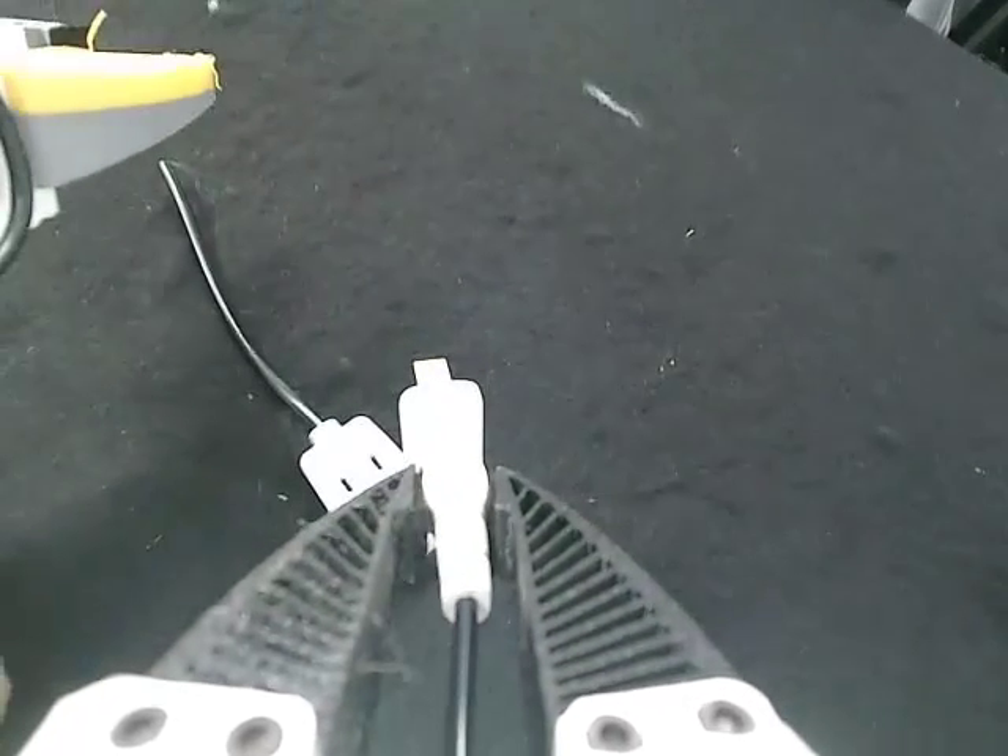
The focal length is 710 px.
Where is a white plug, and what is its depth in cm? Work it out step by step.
Location: (438, 408)
Endpoints: (437, 359), (455, 606)
Size in the image = sqrt((455 - 437)^2 + (606 - 359)^2) = 248 px
Actual size ≈ 4.6 cm
Distance = focal length * actual size / size in the image = 710 * 4.6 / 248 = 13.2 cm
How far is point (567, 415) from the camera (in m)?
0.259
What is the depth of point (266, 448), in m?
0.246
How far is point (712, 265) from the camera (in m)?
0.288
